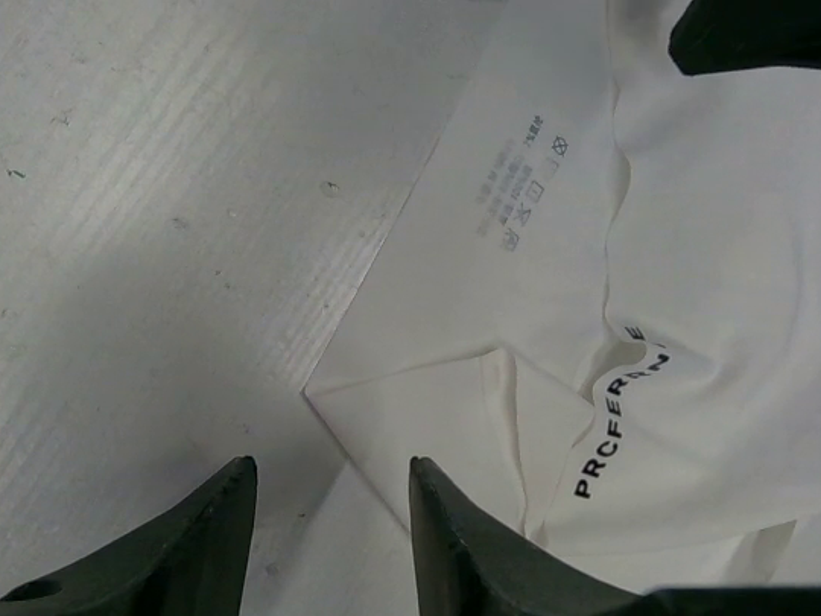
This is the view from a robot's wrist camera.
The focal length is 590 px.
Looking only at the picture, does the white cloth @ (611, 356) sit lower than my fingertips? No.
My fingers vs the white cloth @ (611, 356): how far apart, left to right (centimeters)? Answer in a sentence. The lateral move that lines the hand up with the white cloth @ (611, 356) is 9.1 cm right.
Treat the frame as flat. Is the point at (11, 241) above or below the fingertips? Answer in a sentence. The point at (11, 241) appears above the fingertips in the frame.
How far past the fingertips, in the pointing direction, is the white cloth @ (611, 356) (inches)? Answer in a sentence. The forward distance from the fingertips along the gripper's axis to the white cloth @ (611, 356) is 2.1 in.
